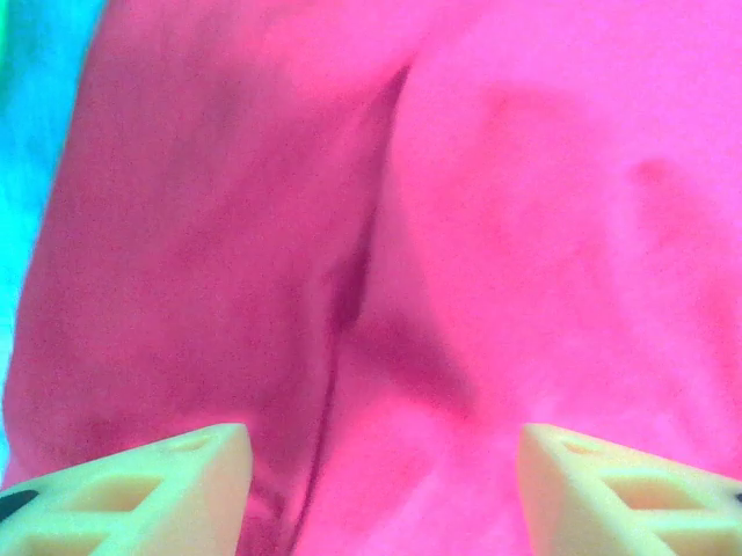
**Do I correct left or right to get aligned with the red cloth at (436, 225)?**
right

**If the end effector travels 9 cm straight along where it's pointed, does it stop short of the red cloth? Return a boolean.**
false

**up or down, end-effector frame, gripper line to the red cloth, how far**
3 cm up

